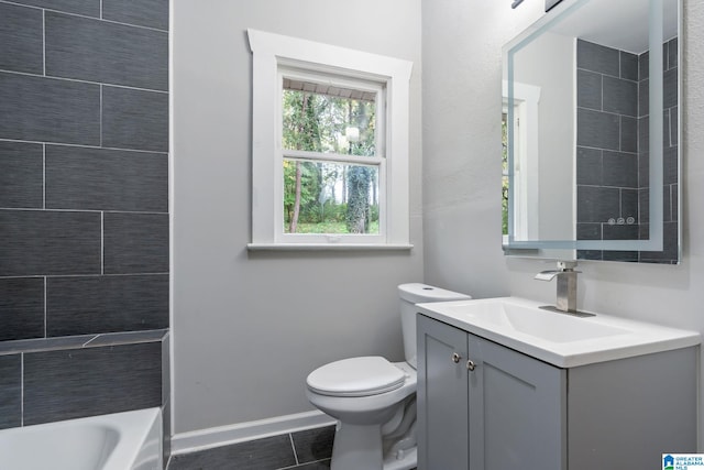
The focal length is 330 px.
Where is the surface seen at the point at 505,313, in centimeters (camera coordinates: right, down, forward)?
(58, 30, 123)

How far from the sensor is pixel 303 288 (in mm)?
1769

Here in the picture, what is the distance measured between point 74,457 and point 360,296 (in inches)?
53.3

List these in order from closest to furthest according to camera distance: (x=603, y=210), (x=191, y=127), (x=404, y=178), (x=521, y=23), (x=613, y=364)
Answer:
(x=613, y=364) → (x=603, y=210) → (x=521, y=23) → (x=191, y=127) → (x=404, y=178)

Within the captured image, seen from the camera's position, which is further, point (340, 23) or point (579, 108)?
point (340, 23)

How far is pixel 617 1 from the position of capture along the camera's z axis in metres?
0.99

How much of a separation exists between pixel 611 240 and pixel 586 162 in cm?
27

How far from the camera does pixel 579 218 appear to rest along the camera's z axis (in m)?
1.11

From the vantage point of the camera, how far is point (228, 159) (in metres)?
1.65

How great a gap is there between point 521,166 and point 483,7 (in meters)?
0.82

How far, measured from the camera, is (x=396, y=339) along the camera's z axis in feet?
6.41

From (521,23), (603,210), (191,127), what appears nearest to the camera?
(603,210)

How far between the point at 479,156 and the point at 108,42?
1.80 meters

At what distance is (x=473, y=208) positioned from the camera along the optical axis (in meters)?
1.60

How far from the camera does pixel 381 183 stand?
78.5 inches

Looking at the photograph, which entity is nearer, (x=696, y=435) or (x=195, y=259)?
(x=696, y=435)

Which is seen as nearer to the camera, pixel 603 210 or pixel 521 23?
pixel 603 210

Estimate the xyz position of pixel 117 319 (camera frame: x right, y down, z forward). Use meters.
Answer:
(-1.09, 0.39, 1.51)

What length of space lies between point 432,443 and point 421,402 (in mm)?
129

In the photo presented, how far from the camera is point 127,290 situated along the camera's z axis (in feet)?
4.99

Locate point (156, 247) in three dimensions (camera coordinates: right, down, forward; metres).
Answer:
(-0.93, 0.06, 1.55)

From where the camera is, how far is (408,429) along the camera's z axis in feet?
5.00

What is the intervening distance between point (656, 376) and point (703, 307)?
225 millimetres
